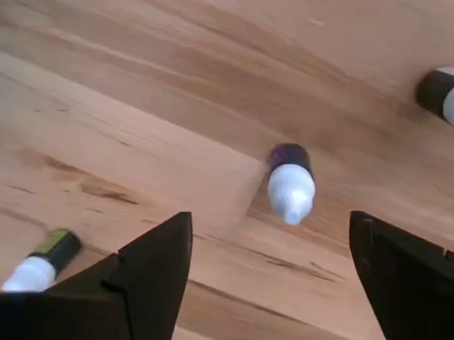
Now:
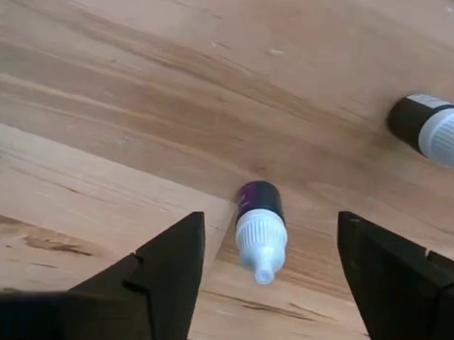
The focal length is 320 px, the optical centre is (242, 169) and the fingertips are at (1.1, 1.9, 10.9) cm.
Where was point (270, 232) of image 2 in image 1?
[301, 183]
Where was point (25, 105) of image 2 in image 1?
[90, 64]
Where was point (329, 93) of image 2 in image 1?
[363, 63]
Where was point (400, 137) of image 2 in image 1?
[428, 109]
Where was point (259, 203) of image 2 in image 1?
[291, 160]
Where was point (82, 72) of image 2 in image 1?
[140, 36]
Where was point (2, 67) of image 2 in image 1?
[73, 29]
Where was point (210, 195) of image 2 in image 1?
[244, 154]
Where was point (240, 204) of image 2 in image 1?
[273, 161]
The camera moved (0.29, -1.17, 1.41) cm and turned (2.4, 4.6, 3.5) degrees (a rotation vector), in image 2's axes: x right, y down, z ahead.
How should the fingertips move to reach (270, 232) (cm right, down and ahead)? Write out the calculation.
In image 1: (301, 183)
Lens distortion: small
Corrected for the turn = (301, 183) rotated by (-2.4, -4.6, -3.5) degrees = (276, 193)
Shift in y = 193 - 232 = -39 px
Pixels from centre = 193 - 169 = 24 px
Depth = (focal length * move down - pixels from centre * move ahead) / shift = (320 * (-1.17) - 24 * 1.41) / (-39) = (-374.4 - 33.84) / (-39) = -408.24 / (-39) = 10.5 cm
Right of the camera = (x - centre x) * depth / focal length = (270 - 242) * 10.5 / 320 = 0.9 cm
Down from the camera = (y - centre y) * depth / focal length = (232 - 169) * 10.5 / 320 = 2.1 cm
Offset = (right, down, depth) - fingertips = (0.9, 2.1, 10.5) - (1.1, 1.9, 10.9) = (-0.2, 0.2, -0.4) cm
Between the fingers? yes
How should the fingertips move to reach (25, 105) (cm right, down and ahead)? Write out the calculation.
In image 1: (90, 64)
Lens distortion: small
Corrected for the turn = (90, 64) rotated by (-2.4, -4.6, -3.5) degrees = (53, 85)
Shift in x = 53 - 25 = 28 px
Pixels from centre = 53 - 242 = -189 px
Depth = (focal length * move right - pixels from centre * move ahead) / shift = (320 * 0.29 - (-189) * 1.41) / 28 = (92.8 - (-266.49)) / 28 = 359.29 / 28 = 12.8 cm
Right of the camera = (x - centre x) * depth / focal length = (25 - 242) * 12.8 / 320 = -8.7 cm
Down from the camera = (y - centre y) * depth / focal length = (105 - 169) * 12.8 / 320 = -2.6 cm
Offset = (right, down, depth) - fingertips = (-8.7, -2.6, 12.8) - (1.1, 1.9, 10.9) = (-9.8, -4.5, 1.9) cm
Between the fingers? no
